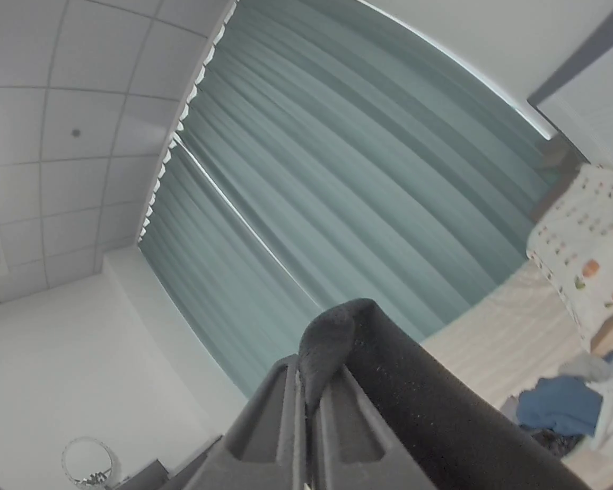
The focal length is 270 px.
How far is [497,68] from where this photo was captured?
83.3 cm

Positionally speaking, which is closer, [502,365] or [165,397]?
[502,365]

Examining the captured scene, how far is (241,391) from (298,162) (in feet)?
8.158

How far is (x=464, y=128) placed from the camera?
1231 mm

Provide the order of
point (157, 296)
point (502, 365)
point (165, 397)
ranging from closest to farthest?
point (502, 365), point (165, 397), point (157, 296)

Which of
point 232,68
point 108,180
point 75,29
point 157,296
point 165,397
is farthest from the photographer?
point 157,296

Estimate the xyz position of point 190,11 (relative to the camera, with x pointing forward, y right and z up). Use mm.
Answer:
(1474, -846, 1673)

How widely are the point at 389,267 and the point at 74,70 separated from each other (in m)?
2.410

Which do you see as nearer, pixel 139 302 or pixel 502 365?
pixel 502 365

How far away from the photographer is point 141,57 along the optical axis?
4.974 ft

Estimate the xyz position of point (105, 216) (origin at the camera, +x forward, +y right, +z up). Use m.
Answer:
(2.443, -2.091, 0.255)

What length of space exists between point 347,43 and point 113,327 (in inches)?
138.78

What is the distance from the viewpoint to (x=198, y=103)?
2071mm

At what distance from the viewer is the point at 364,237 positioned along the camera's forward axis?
1675mm

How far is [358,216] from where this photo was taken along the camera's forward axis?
5.436 ft

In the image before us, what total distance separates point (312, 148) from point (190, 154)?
1243mm

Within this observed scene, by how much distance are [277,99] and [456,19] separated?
4.129 feet

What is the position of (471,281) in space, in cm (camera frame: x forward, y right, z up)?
(142.2, 92.7, -22.1)

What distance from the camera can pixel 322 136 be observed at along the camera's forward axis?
1628mm

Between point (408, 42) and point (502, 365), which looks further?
point (408, 42)

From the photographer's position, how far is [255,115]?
182.3 centimetres

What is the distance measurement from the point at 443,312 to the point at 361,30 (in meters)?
1.745

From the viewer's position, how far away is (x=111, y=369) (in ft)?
7.956
